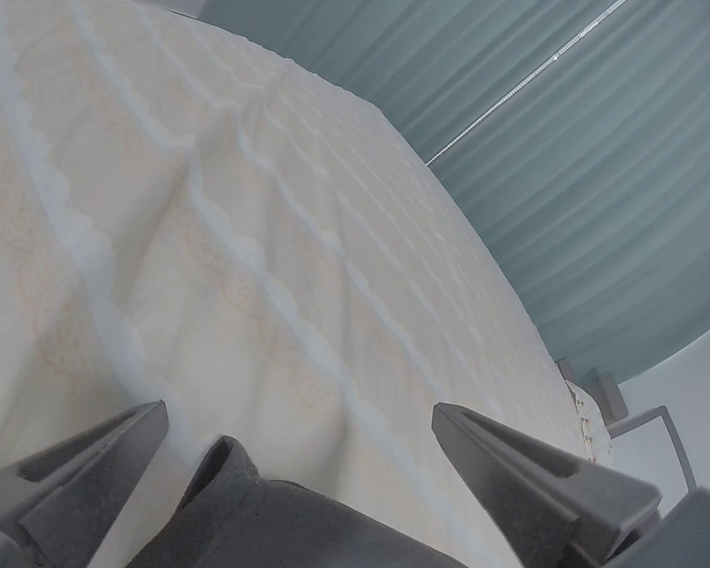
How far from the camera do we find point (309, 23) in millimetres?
1154

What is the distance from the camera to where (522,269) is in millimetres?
1386

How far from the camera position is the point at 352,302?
0.622ft

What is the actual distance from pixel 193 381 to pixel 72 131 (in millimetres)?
134

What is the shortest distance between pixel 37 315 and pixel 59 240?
31 mm

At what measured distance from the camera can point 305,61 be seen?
1.248 m

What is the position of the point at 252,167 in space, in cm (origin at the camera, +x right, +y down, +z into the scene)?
(-6.8, -8.1, 18.1)

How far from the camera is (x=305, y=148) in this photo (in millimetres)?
267

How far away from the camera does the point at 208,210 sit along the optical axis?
0.131m

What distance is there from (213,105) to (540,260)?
1549 millimetres

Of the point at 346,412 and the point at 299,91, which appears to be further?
the point at 299,91

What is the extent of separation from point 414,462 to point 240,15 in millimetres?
2110

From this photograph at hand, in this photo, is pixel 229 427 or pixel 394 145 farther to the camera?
pixel 394 145

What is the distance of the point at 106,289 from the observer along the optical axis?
7.6 centimetres

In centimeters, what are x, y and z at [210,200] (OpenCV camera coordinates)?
(-7.5, -4.4, 13.5)

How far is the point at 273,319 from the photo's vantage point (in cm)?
13.1

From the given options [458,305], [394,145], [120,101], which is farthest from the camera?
[394,145]

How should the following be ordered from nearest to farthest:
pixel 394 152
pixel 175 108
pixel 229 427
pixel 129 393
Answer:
pixel 129 393 → pixel 229 427 → pixel 175 108 → pixel 394 152

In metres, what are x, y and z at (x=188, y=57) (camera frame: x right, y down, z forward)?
(-0.149, -0.218, 0.197)

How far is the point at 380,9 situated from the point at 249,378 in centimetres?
163.4

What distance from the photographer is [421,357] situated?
225 mm

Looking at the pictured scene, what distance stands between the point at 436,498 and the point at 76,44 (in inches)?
15.31
